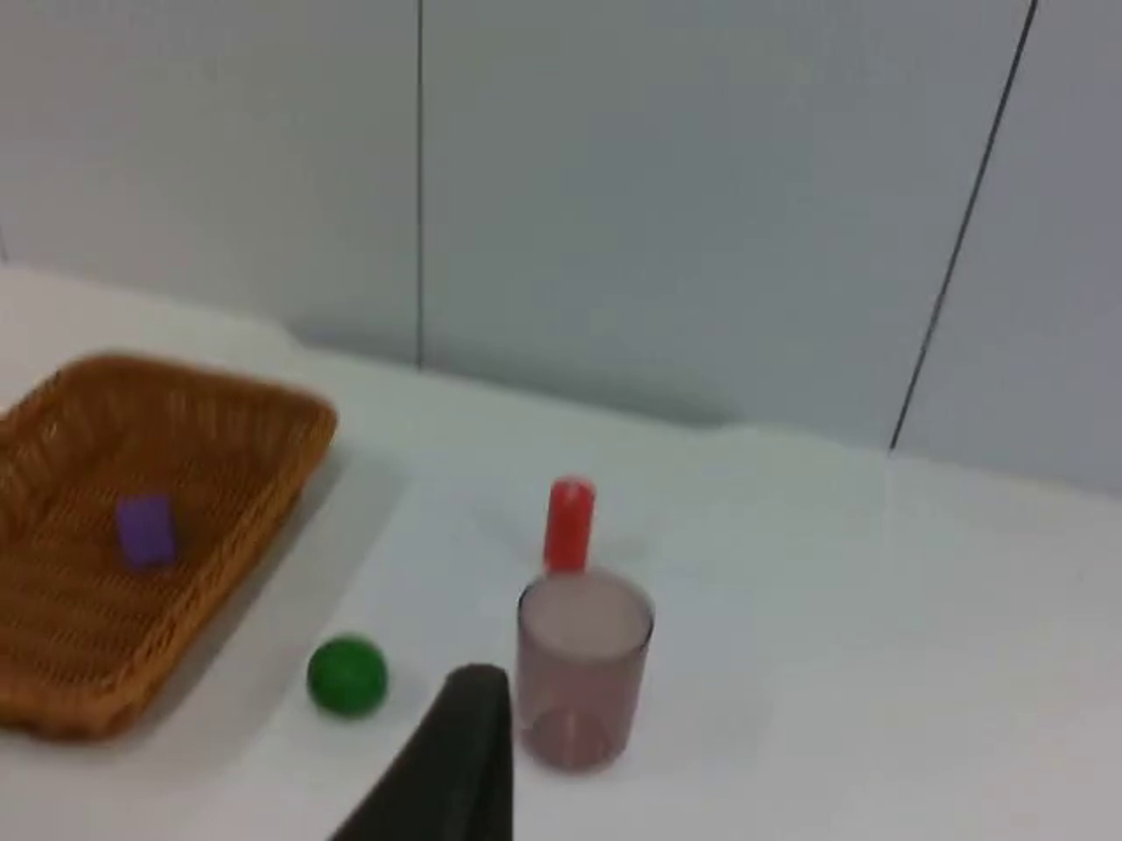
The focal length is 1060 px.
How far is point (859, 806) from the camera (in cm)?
57.2
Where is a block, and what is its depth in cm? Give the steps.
Position in the image: (146, 533)
Opposite edges: (141, 496), (149, 567)
Span in the image = √((149 - 141)² + (567 - 496)²) = 71 px
Actual span ≈ 4.6 cm
Depth = focal length × actual span / span in the image = 1060 × 4.6 / 71 = 68.7 cm
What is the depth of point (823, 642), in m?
0.673
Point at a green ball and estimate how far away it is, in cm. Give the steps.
Position in the image: (347, 678)
Opposite edges: (347, 636), (347, 717)
Span in the image = 717 - 636 = 81 px
Actual span ≈ 4.3 cm
Depth = focal length × actual span / span in the image = 1060 × 4.3 / 81 = 56.3 cm
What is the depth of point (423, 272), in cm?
88.1
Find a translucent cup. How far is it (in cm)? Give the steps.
Position in the image: (586, 622)
Opposite edges: (580, 770), (586, 572)
Span in the image = √((586 - 580)² + (770 - 572)²) = 198 px
Actual span ≈ 10.5 cm
Depth = focal length × actual span / span in the image = 1060 × 10.5 / 198 = 56.2 cm
